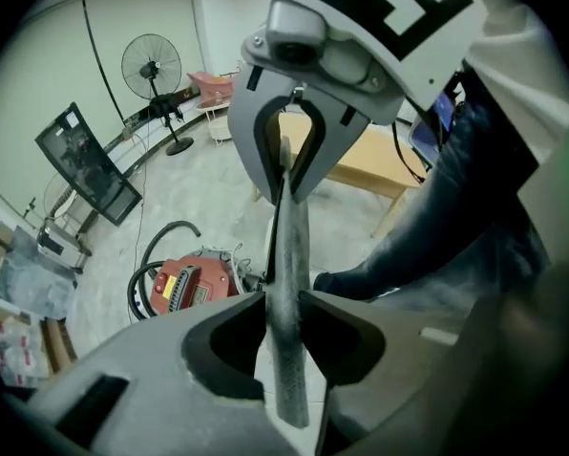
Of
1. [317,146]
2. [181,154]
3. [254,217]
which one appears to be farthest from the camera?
[181,154]

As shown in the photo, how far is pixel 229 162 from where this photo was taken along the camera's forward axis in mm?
1281

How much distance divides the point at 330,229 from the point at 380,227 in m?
0.32

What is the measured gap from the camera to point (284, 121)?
75.0cm

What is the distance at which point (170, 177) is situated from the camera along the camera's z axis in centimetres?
120.2

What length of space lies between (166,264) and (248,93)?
1.521 feet

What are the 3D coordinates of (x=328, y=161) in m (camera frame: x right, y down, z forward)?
(0.036, -0.054, 0.107)

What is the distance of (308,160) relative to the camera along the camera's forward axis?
11.1 centimetres

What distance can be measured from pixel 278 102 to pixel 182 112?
113.85 inches

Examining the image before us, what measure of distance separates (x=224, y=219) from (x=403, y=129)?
10.517 feet

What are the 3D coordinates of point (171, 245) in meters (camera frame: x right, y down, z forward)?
(-0.775, 0.127, 0.835)

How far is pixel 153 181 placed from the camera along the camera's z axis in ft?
3.90

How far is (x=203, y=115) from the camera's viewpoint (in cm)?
201.0

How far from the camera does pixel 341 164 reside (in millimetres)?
528

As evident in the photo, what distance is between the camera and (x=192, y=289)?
29.7cm

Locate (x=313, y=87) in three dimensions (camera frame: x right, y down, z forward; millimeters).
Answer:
(20, -91, 69)

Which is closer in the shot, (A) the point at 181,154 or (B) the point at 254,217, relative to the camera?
(B) the point at 254,217

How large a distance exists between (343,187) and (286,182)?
1.12 meters

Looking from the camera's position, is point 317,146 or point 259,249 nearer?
point 317,146

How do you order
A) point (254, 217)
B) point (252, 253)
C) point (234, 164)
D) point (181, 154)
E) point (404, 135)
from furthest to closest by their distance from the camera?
point (404, 135)
point (181, 154)
point (234, 164)
point (254, 217)
point (252, 253)

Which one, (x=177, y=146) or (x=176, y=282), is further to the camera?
(x=177, y=146)

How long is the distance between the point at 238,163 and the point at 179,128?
5.507 feet

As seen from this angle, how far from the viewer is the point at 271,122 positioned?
4.41 inches
